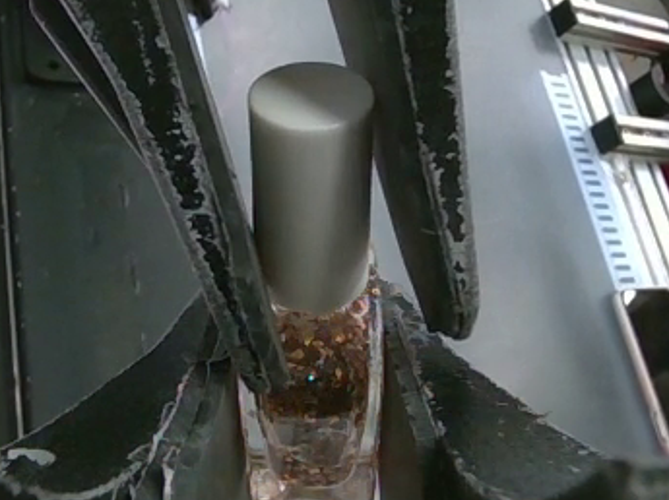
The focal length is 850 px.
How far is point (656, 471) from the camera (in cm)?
3.6
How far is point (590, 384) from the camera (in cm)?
61.3
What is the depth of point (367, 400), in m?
0.12
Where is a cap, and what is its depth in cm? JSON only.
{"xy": [309, 95], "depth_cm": 10.3}
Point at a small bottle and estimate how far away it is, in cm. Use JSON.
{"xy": [309, 423], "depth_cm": 12.2}
